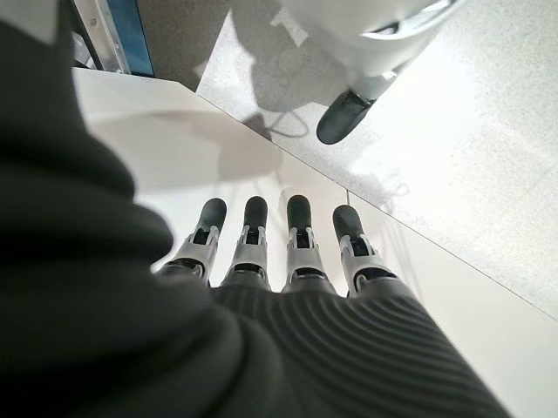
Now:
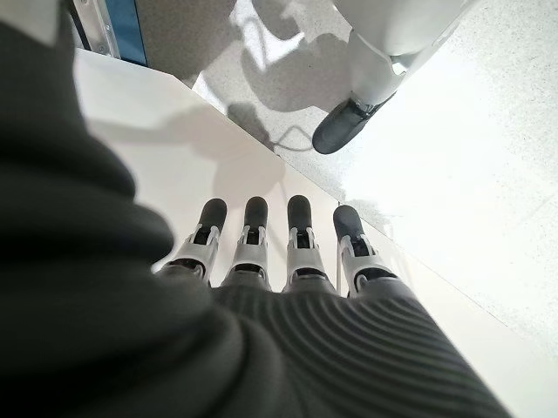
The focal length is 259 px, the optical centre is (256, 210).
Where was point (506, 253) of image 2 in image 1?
[511, 225]
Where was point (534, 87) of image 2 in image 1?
[530, 62]
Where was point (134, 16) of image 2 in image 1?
[141, 33]
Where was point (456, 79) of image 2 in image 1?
[453, 61]
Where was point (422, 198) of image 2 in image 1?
[427, 179]
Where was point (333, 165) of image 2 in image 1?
[338, 154]
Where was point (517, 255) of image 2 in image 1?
[522, 226]
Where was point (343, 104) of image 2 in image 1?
[344, 95]
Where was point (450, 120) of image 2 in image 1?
[449, 101]
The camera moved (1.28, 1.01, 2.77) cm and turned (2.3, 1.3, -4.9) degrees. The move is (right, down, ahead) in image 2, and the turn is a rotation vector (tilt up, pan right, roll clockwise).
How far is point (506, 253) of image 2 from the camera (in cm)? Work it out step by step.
Same point in image 1: (511, 225)
Lens distortion: small
With the camera's turn undone = (511, 225) rotated by (-2.3, -1.3, 4.9) degrees = (498, 256)
Shift in x = 498 - 506 = -8 px, too small to triangulate
Depth by eye ≈ 48.9 cm
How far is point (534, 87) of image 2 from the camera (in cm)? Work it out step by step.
Same point in image 1: (530, 62)
Lens distortion: too large to triangulate
Depth by eye ≈ 41.1 cm
